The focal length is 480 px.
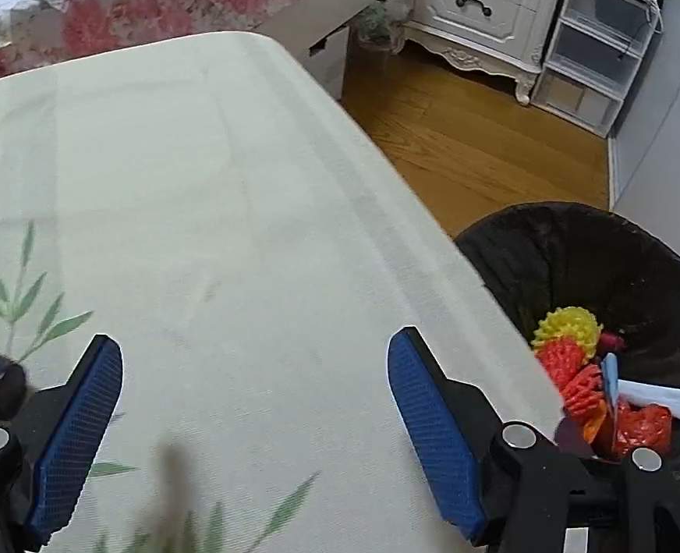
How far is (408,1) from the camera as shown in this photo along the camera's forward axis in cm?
139.8

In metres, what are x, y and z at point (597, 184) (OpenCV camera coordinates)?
(0.802, -0.251, 1.297)

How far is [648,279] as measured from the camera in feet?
1.102

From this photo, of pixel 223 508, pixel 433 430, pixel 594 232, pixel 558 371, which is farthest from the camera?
pixel 594 232

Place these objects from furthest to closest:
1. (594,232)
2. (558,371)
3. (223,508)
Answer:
(594,232), (558,371), (223,508)

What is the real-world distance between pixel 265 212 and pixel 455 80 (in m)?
1.536

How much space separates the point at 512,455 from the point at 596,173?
1.520 m

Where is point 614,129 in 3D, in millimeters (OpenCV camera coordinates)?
(993, -471, 1437)

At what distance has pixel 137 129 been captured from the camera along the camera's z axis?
0.216 meters

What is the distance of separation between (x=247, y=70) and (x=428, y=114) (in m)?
1.211

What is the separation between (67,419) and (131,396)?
0.209ft

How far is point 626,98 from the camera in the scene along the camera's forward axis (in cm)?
135.9

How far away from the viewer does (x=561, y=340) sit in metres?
0.312

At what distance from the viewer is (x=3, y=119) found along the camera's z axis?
0.208m

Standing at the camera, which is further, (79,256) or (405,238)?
(405,238)

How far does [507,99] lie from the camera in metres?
1.504

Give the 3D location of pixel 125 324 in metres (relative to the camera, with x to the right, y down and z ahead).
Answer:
(-0.073, 0.018, 0.154)

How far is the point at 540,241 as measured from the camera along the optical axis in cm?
34.1

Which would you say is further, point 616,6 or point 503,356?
point 616,6

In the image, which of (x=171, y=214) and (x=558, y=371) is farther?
(x=558, y=371)

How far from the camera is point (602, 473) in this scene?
8.1 centimetres

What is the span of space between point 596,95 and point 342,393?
5.418 feet

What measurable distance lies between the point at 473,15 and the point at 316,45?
2.080 feet
